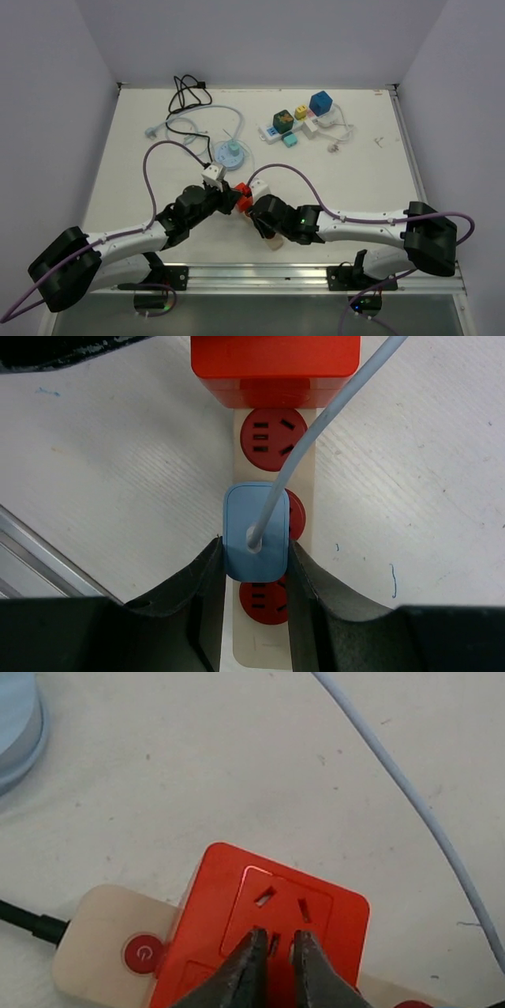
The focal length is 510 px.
How far does the camera sit from the red adapter cube at (321, 909), in centimeters? A rough figure will do.
Answer: About 16 cm from the camera.
Left or right of the gripper: the red adapter cube at (321, 909)?
Answer: Right, I think.
